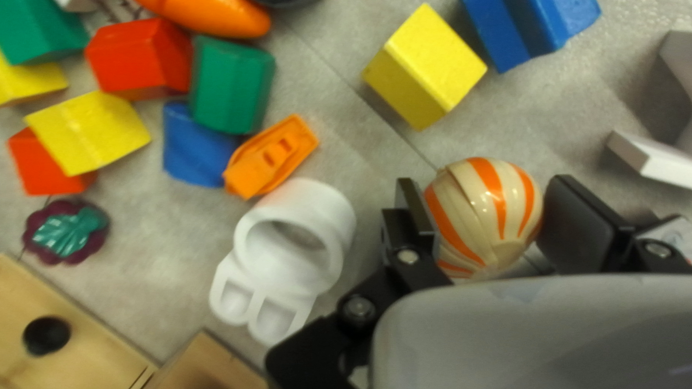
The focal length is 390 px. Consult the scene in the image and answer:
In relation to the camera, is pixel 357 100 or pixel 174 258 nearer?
pixel 357 100

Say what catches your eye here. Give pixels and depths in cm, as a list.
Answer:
- yellow block [425, 66]: 15.9 cm

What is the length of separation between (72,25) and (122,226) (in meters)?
0.141

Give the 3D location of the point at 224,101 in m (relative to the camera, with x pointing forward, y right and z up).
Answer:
(0.190, -0.059, 0.045)

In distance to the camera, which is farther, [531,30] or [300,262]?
[300,262]

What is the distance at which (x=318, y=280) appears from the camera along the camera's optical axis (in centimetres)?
23.1

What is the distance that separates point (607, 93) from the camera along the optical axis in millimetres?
179

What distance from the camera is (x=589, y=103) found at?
182 millimetres

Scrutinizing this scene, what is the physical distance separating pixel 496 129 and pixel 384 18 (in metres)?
0.078

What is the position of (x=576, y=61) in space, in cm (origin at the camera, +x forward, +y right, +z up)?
(17.6, 10.3, 5.9)

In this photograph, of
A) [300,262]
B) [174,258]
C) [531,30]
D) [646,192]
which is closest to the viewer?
[531,30]

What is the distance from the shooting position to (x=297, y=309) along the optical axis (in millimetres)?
238

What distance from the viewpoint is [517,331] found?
7.2 centimetres

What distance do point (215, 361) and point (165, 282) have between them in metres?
0.074

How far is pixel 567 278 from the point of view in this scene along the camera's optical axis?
0.083 m

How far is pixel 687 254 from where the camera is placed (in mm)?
186

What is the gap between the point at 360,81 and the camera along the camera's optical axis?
7.99 inches

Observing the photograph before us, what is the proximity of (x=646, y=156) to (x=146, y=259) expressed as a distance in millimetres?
317
